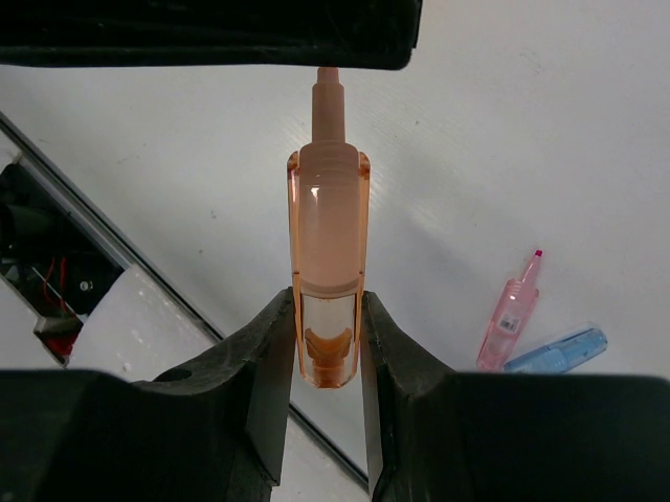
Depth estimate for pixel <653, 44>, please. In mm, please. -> 346 millimeters.
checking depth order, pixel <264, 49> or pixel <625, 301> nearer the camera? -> Pixel <264, 49>.
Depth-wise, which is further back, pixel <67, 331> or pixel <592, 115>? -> Pixel <67, 331>.
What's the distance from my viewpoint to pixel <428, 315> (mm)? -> 371 millimeters.
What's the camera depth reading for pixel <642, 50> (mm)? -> 348 millimeters.
